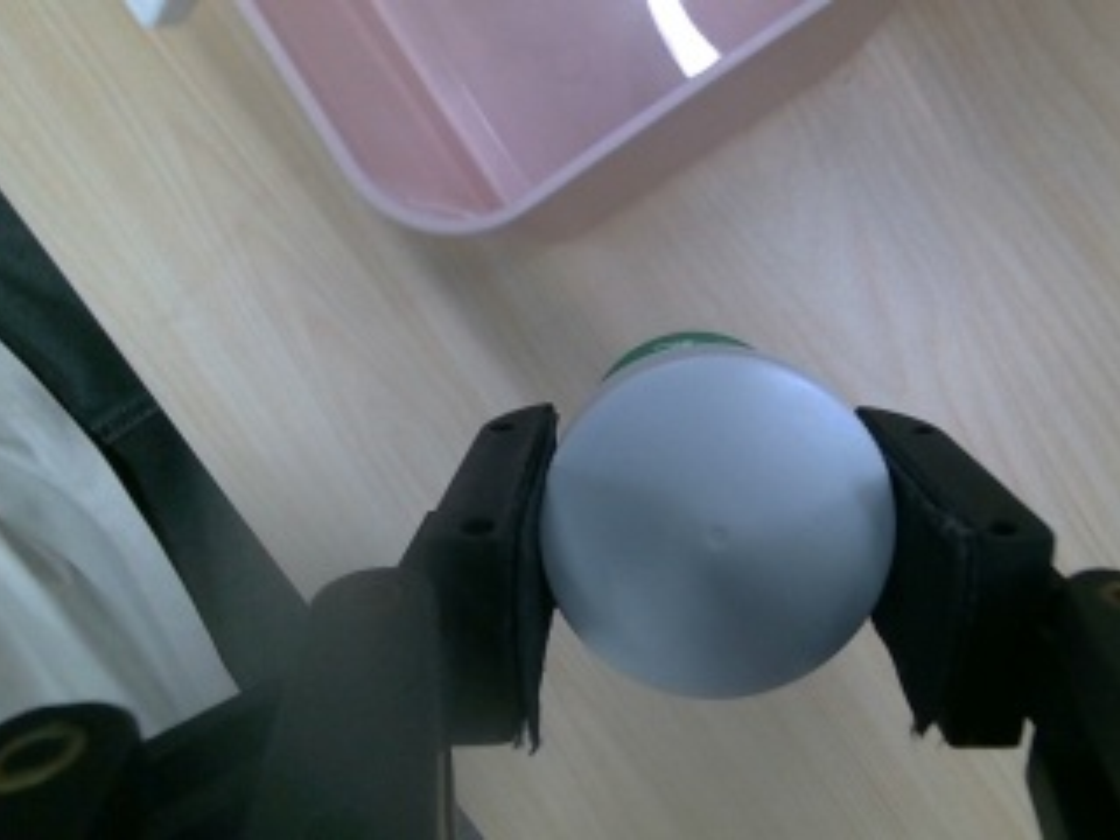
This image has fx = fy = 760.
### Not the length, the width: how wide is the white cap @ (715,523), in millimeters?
40 mm

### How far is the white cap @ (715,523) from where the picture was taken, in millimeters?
83 mm

